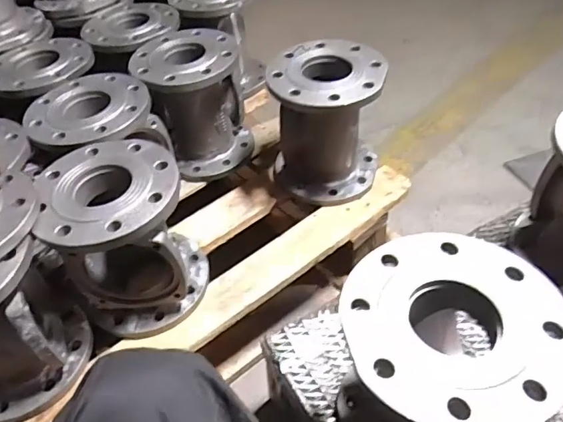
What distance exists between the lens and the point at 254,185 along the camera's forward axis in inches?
35.70

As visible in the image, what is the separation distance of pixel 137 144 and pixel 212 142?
0.880 ft

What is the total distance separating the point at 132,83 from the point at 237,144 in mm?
253

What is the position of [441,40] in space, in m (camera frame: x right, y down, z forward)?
(0.551, -0.589, 1.658)

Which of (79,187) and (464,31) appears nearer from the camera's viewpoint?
(79,187)

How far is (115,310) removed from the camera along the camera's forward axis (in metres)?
0.745

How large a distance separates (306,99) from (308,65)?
3.84 inches

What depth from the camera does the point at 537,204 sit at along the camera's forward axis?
71.3cm

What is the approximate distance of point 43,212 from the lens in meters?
0.591

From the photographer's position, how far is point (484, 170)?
1.198 metres

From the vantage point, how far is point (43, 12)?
1.003 metres

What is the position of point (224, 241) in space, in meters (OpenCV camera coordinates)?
(-0.101, 0.054, 0.846)

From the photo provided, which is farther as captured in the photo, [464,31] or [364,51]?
[464,31]

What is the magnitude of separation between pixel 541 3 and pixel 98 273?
1591mm

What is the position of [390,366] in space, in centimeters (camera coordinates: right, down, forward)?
(8.9, 12.7, 39.4)

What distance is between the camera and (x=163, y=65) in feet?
2.753

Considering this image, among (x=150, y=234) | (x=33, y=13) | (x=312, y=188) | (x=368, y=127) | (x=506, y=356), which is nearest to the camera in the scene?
(x=506, y=356)

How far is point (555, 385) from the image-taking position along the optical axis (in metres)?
0.371

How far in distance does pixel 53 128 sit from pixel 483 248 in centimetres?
62.2

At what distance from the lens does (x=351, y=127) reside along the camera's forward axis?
0.815 meters

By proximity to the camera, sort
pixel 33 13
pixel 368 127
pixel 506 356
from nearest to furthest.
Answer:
pixel 506 356
pixel 33 13
pixel 368 127

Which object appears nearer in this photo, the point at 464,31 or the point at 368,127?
the point at 368,127

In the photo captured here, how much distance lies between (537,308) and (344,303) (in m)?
0.166
